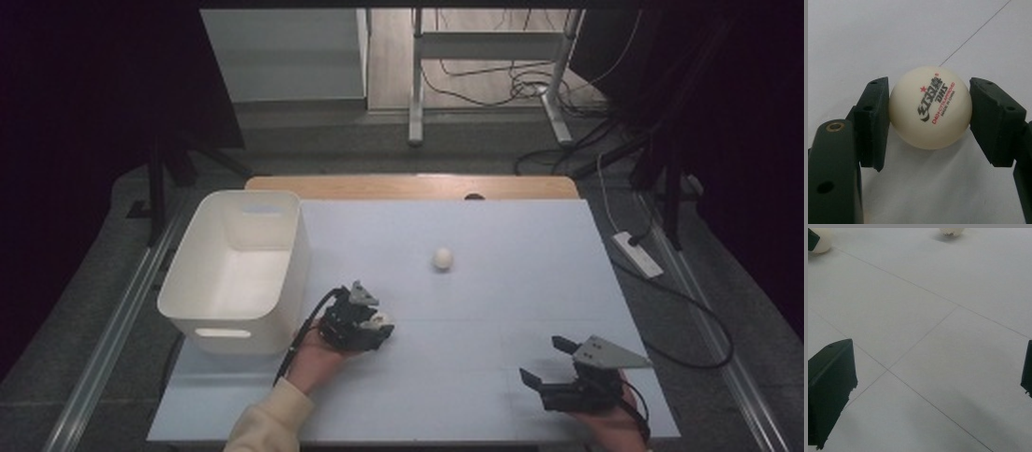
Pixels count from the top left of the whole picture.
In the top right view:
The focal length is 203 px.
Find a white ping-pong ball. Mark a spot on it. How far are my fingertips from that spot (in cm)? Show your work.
Where the fingertips would meet: pixel (924, 103), depth ≈ 10.8 cm
White ping-pong ball: pixel (930, 108), depth ≈ 9.0 cm
Ahead = object depth - fingertip depth = 9.0 - 10.8 = -1.8 cm
Right of the fingertips ≈ 0.2 cm
Down from the fingertips ≈ 0.3 cm
Total distance = √(ahead² + right² + down²) = √((-1.8)² + 0.2² + 0.3²) = 1.8 cm
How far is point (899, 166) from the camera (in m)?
0.107
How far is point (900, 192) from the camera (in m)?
0.103
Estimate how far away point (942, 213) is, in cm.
10.1
